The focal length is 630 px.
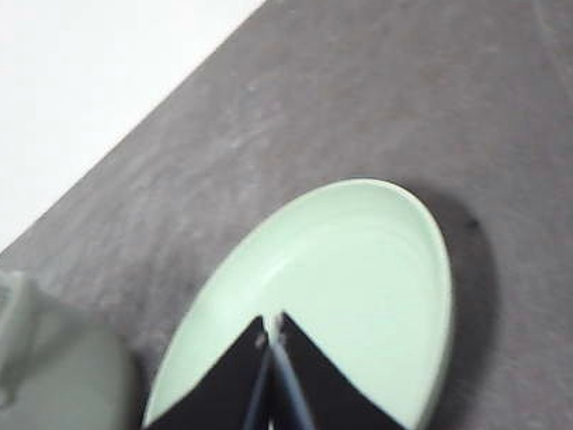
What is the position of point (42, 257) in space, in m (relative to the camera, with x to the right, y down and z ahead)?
(-0.326, 0.057, 0.843)

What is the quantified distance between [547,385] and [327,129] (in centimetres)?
27.1

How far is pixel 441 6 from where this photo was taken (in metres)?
0.44

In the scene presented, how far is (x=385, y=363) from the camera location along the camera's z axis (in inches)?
11.17

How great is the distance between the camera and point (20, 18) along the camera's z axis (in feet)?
2.59

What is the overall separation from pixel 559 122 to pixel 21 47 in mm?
719

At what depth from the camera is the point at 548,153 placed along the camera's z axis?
29.1 cm

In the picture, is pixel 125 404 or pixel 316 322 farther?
pixel 125 404

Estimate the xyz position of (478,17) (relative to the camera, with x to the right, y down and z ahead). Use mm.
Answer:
(120, -124, 400)

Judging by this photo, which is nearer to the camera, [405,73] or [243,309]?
[243,309]

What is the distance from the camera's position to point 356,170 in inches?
15.81

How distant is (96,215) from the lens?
771 mm

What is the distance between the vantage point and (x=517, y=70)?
1.117 ft

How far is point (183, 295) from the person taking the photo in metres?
0.48

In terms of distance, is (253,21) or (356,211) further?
(253,21)

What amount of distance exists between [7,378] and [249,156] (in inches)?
10.84

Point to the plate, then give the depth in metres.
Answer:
(360, 281), 0.327 metres

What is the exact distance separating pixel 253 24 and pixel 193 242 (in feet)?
1.13
